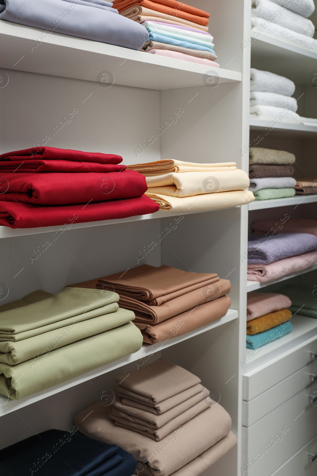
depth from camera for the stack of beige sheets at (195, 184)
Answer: 161 cm
